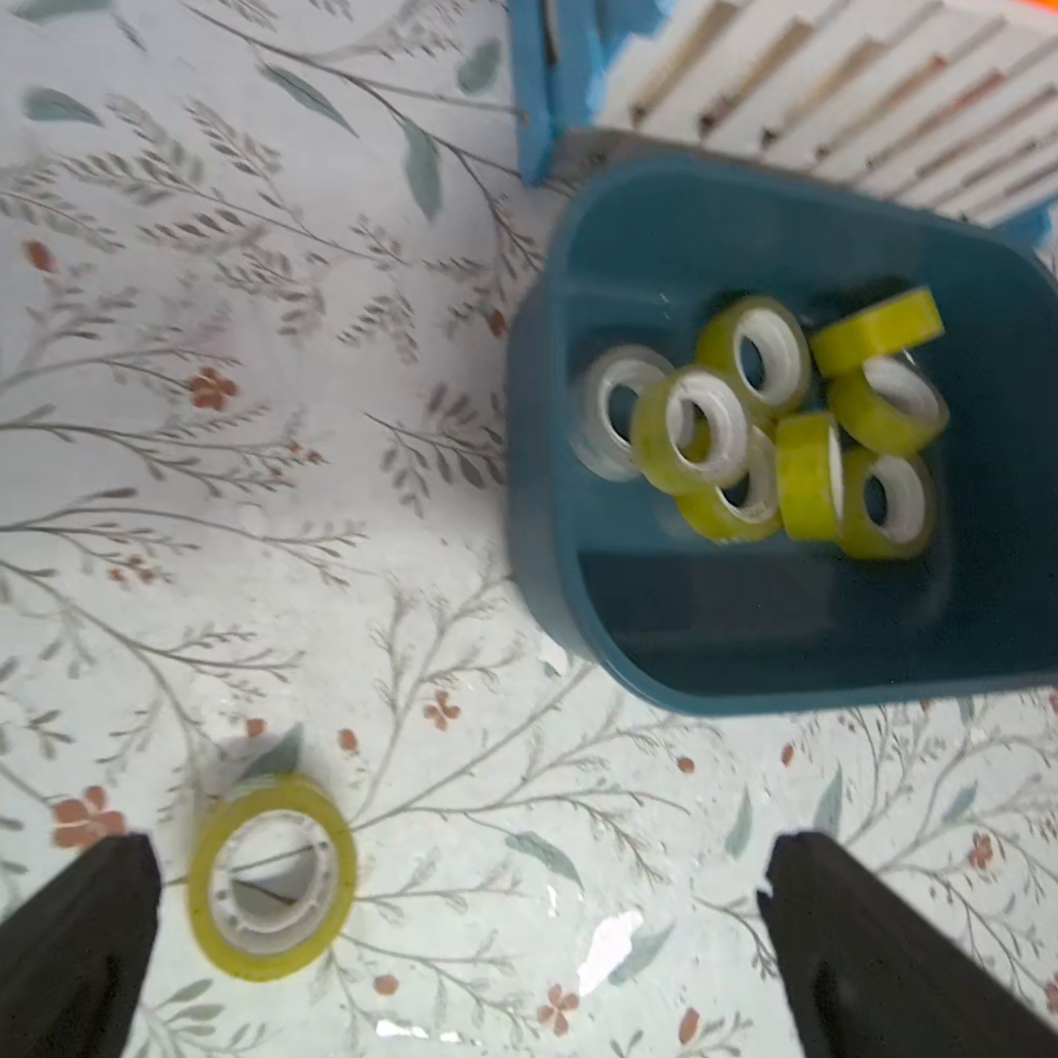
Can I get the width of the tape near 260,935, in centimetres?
4.7 cm

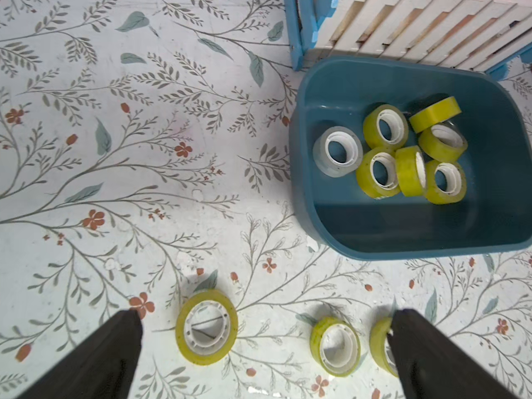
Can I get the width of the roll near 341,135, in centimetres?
5.0 cm

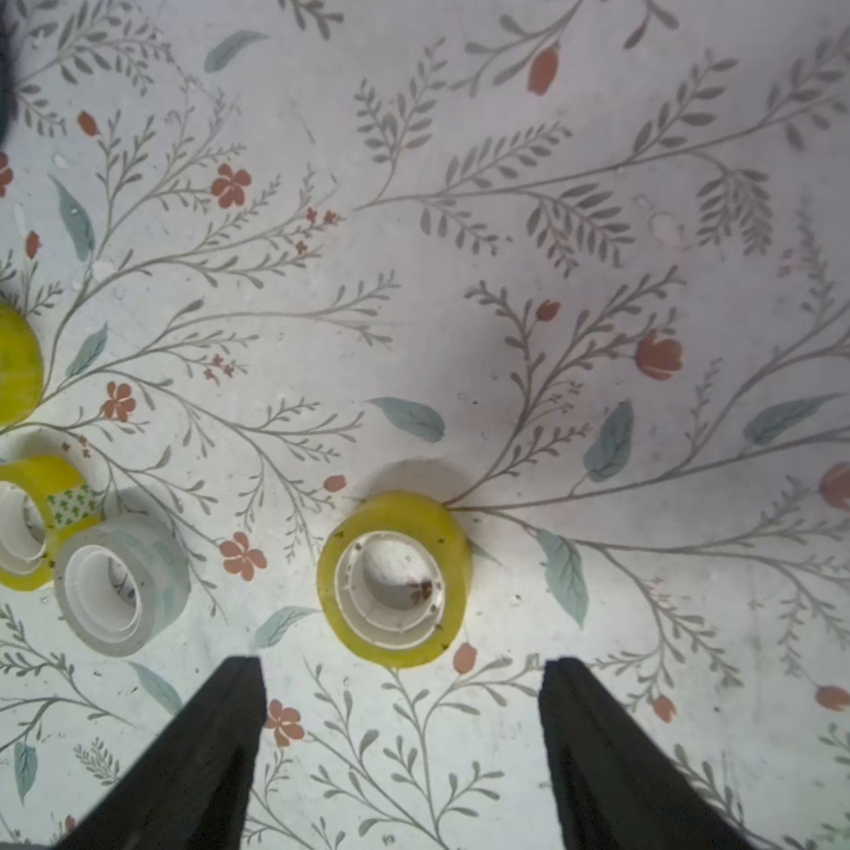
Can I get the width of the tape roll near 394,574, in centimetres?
4.7 cm

